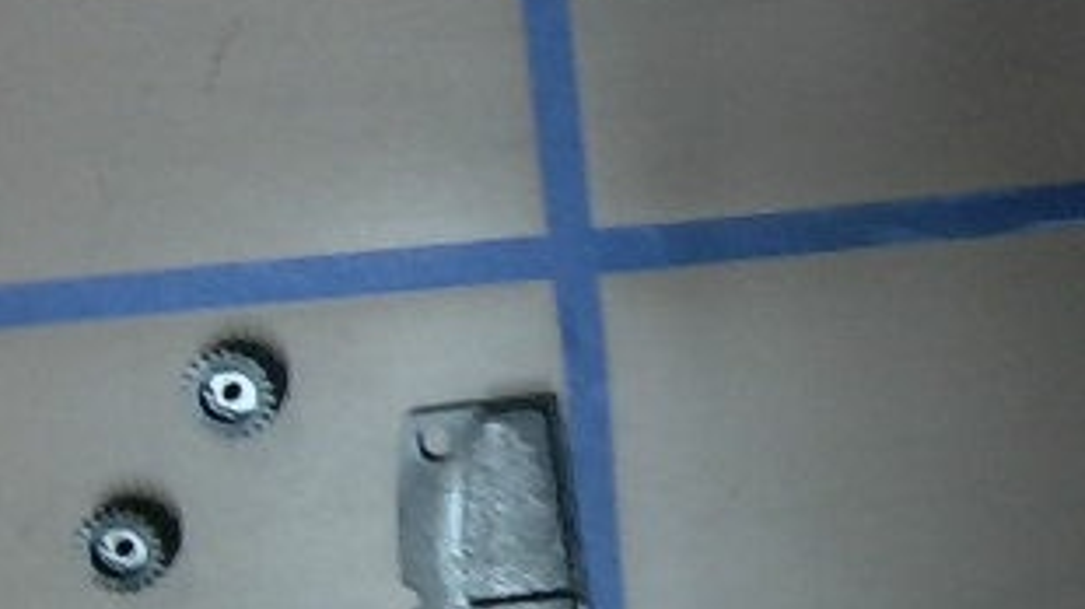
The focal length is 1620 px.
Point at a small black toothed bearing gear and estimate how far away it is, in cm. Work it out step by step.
Position in the image: (134, 537)
Edges: (85, 559), (177, 524)
Size in the image = sqrt((177 - 85)**2 + (559 - 524)**2) = 98 px
True size ~ 2.2 cm
Distance from the camera = focal length * true size / size in the image = 1620 * 2.2 / 98 = 36.4 cm
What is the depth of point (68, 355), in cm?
36.8
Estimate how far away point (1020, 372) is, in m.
0.358
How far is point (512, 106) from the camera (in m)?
0.348
